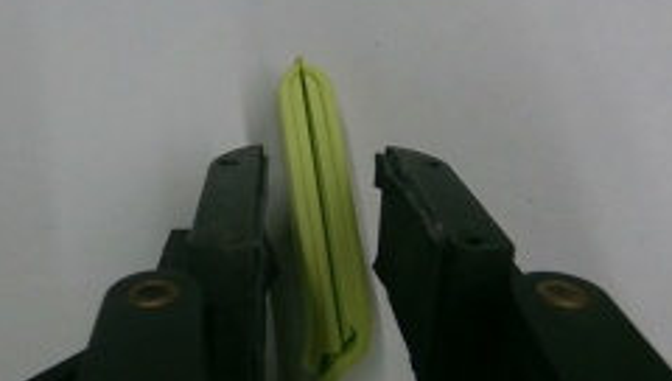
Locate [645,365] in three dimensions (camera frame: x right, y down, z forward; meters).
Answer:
(0.029, 0.016, 0.061)

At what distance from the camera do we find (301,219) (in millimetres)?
94

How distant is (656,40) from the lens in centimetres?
14.2

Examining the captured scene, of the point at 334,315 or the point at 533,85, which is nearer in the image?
the point at 334,315

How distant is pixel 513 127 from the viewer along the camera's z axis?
5.21 inches

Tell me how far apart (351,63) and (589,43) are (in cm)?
5.4

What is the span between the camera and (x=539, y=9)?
0.458 ft

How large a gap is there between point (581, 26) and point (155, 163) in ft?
0.322

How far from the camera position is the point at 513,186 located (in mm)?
129

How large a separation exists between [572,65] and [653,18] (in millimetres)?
24

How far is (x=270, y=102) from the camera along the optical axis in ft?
0.414

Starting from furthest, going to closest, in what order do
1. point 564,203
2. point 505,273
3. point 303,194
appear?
point 564,203 > point 303,194 > point 505,273

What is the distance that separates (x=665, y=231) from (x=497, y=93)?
1.71 inches

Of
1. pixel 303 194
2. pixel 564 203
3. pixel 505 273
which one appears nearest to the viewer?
pixel 505 273

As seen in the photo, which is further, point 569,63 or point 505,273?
point 569,63

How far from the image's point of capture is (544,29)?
0.139 metres

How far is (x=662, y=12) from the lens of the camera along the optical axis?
14.4cm

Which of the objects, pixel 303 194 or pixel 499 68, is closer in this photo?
pixel 303 194

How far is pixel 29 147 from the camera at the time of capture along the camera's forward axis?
0.384 feet

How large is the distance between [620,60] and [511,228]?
47mm

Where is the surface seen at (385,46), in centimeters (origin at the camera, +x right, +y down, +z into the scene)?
(1.0, -3.1, 13.2)

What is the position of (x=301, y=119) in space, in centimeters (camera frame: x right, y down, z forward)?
(-0.6, -1.2, 9.8)

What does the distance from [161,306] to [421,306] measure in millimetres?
33
